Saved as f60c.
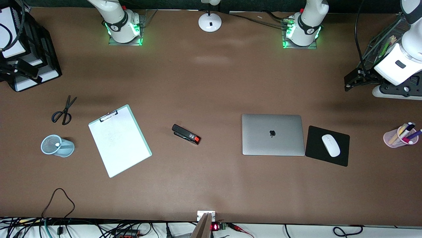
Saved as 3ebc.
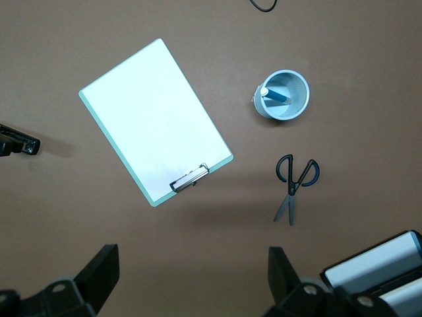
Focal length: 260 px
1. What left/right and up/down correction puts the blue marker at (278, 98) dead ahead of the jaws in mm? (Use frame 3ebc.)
142 right, 139 up
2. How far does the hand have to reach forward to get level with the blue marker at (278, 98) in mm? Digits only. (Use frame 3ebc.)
353
